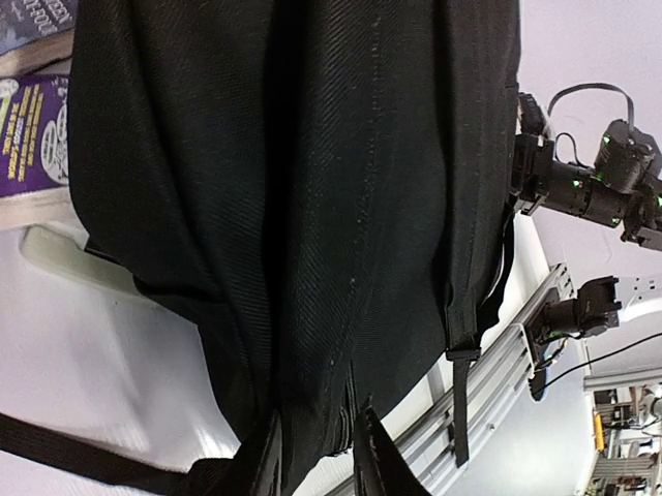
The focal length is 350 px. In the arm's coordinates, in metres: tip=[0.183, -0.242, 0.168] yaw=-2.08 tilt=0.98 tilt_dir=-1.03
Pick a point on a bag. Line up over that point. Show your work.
Bag: at (199, 121)
Going straight down, the gripper lands at: (180, 384)
Error right in the picture: about -0.052 m (measured parallel to the ground, though from here the point appears right of the landing spot)
Error up in the picture: about 0.059 m
Picture right, in the arm's axes = (cos(yaw), sin(yaw)) = (cos(-2.08), sin(-2.08)) = (-0.487, -0.873)
Picture up, in the arm's axes = (-sin(yaw), cos(yaw)) = (0.873, -0.487)
Move = error right * picture right + error up * picture up = -0.052 * (-0.487, -0.873) + 0.059 * (0.873, -0.487) = (0.077, 0.017) m
New position = tip + move = (0.183, -0.242) + (0.077, 0.017) = (0.260, -0.225) m
Length of the move = sqrt(0.077^2 + 0.017^2) = 0.079 m
Lined up before moving (within 0.02 m)? 0.079 >= 0.02, so no
